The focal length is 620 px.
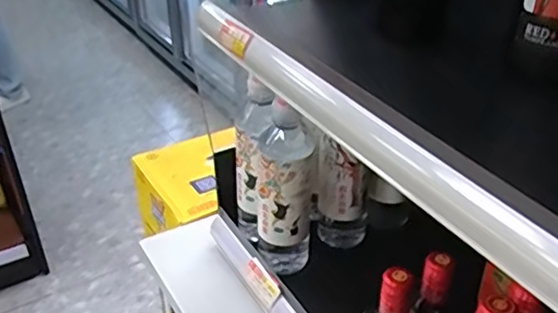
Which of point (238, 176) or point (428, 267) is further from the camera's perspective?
point (238, 176)

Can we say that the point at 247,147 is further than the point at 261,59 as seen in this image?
Yes

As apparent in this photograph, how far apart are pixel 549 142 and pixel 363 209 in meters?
0.328

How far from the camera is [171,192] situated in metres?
0.979

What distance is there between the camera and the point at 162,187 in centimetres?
98.4

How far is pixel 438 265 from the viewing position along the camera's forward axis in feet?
1.792

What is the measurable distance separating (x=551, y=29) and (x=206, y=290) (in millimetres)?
509

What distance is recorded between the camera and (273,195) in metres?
0.705

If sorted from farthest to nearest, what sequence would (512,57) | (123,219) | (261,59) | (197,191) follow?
1. (123,219)
2. (197,191)
3. (261,59)
4. (512,57)

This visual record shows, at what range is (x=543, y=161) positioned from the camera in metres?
0.509

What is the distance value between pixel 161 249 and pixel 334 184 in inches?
10.18

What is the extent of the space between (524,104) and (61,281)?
1.770 metres

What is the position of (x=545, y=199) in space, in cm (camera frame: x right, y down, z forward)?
(21.7, 3.6, 50.6)

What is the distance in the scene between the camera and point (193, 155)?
3.232 ft

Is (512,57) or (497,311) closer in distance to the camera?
(497,311)

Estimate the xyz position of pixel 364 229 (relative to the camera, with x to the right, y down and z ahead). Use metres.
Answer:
(0.113, 0.097, 0.825)

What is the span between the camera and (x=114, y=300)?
1.892 m

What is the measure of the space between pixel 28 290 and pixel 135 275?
331 mm

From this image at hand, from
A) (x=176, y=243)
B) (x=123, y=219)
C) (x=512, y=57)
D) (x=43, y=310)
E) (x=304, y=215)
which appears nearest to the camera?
(x=512, y=57)

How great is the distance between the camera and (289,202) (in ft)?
2.314

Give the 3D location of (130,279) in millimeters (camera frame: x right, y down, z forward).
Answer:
(-475, 392, 1979)

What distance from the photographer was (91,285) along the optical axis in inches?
77.01

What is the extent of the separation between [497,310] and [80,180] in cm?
229.3
